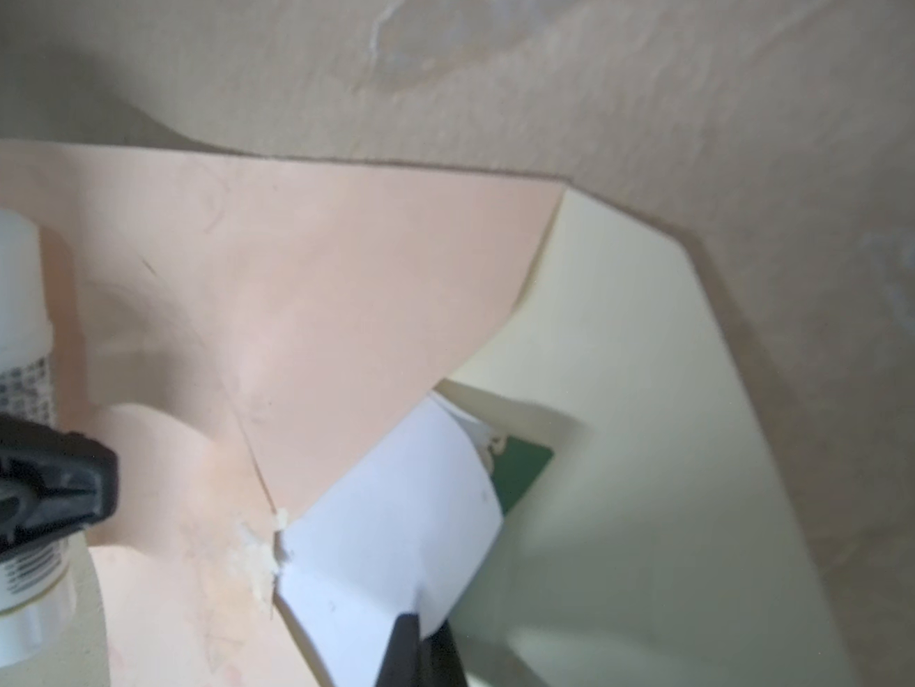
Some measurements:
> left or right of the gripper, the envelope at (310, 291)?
left
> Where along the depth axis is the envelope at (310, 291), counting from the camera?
8.9 centimetres
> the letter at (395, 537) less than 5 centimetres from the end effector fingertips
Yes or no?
yes
